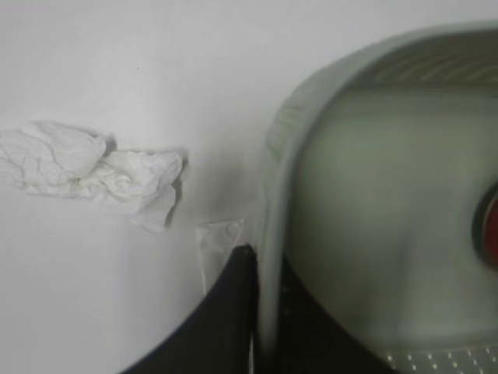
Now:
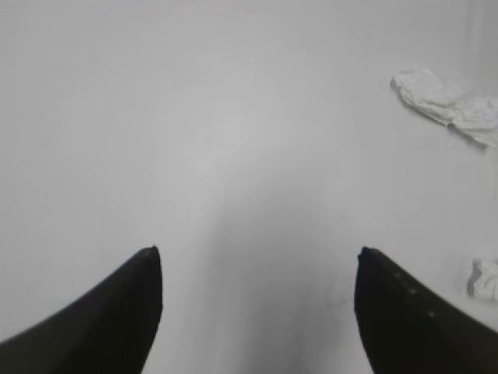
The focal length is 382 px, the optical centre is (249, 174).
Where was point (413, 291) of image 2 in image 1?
on the gripper
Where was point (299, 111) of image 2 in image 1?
out of view
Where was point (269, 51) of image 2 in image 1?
out of view
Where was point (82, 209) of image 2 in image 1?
out of view
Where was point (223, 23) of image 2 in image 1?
out of view
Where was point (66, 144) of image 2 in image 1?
out of view
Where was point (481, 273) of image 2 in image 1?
out of view
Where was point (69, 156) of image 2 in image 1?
out of view
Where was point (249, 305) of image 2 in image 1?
out of view
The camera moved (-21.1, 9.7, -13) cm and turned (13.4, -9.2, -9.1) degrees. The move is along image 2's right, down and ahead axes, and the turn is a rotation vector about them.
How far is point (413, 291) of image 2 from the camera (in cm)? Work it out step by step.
Match in image 1: it moves with the camera, so can't triangulate
Depth by eye ≈ 9.0 cm
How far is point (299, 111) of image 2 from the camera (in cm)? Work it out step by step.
Match in image 1: out of view, so can't triangulate
Depth by eye ≈ 33.8 cm
